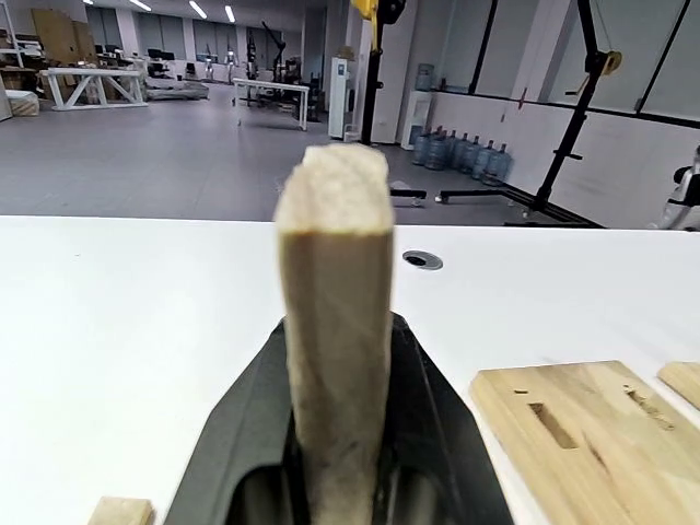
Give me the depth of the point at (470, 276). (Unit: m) 0.448 metres
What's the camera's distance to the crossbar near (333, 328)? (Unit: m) 0.052 metres
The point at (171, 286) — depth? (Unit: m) 0.352 metres
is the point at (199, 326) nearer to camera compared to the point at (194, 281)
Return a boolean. true
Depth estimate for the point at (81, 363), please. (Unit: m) 0.254 metres
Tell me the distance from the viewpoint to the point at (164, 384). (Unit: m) 0.247 metres
